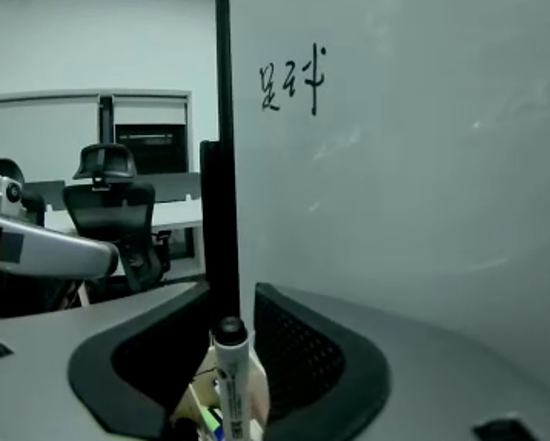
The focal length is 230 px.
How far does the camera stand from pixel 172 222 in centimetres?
146.2

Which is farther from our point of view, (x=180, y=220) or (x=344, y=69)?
(x=180, y=220)

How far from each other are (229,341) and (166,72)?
233.3cm

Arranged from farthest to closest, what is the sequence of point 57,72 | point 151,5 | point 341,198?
point 151,5
point 57,72
point 341,198

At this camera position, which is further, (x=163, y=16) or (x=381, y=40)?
(x=163, y=16)

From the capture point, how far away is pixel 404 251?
0.237 feet

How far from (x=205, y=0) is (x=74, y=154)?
80.38 inches

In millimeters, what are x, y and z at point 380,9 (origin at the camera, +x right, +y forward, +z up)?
(37, 54, 64)

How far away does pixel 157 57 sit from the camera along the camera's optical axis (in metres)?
1.610

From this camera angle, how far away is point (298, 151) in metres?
0.102

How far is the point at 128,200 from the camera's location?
1.075 meters

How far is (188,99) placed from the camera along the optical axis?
191.3cm

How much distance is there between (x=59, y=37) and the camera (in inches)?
42.34

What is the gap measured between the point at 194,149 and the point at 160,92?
0.642 m

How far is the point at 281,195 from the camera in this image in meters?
0.118

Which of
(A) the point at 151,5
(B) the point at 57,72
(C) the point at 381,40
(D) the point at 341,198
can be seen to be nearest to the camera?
(C) the point at 381,40

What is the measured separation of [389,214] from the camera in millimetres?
74

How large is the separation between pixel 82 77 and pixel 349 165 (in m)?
2.398

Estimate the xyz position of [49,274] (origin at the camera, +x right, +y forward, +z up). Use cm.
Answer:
(-13.1, 10.2, -4.0)

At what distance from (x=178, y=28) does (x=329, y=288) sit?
255.6cm

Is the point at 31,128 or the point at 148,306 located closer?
the point at 148,306

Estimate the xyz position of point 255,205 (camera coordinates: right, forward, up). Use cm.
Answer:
(-1.1, 14.0, 0.9)

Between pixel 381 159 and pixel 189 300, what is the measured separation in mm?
89
